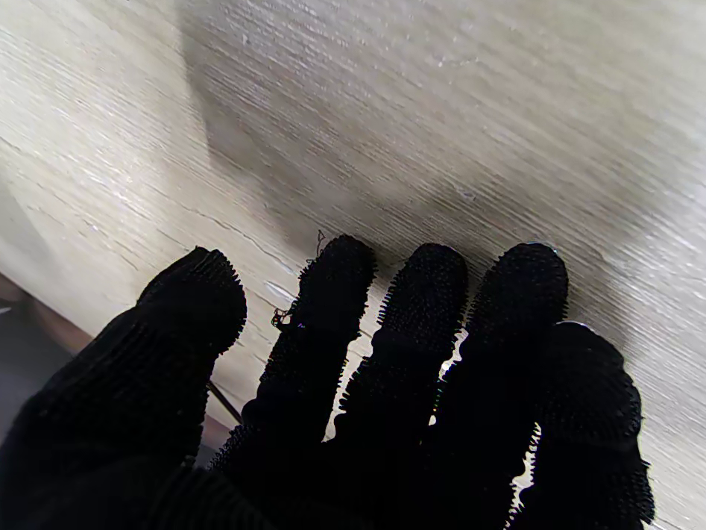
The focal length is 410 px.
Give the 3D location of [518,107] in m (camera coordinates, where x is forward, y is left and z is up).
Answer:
(0.072, -0.028, 0.027)

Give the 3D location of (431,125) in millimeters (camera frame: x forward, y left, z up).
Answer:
(82, -15, 27)

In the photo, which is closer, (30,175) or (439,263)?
(439,263)

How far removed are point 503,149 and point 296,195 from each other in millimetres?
58

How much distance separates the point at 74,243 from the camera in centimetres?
25.8

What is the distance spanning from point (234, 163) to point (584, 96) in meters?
0.088

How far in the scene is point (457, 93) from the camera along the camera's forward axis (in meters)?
0.075

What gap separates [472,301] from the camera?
0.344 feet

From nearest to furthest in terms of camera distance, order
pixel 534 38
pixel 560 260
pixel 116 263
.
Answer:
pixel 534 38 < pixel 560 260 < pixel 116 263

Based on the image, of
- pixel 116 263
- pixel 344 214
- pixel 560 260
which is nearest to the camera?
pixel 560 260

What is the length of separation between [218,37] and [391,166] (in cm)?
4.8

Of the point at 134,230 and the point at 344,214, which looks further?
the point at 134,230

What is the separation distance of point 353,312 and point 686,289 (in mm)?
67

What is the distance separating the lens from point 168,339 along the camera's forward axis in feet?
0.225

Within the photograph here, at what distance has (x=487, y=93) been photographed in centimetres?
7.3

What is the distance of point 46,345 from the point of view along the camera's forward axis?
0.492 metres

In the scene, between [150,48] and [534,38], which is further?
[150,48]

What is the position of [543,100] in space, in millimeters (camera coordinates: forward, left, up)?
(70, -31, 27)

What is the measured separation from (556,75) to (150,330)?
0.078 metres

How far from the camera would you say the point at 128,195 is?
6.62 inches

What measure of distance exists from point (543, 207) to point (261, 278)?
0.112m

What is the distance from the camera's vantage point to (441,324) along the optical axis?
92 millimetres

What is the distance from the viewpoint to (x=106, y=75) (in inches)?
4.63
